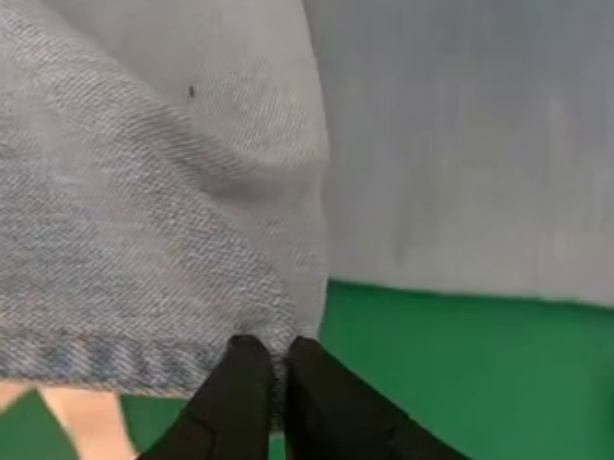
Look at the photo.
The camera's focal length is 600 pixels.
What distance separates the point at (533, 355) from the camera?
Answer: 32.0 cm
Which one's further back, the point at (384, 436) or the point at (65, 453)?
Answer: The point at (65, 453)
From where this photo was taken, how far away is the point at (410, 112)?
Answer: 33.1 cm
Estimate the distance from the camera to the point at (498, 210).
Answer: 33.2 cm
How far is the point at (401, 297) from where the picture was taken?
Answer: 31.5 cm
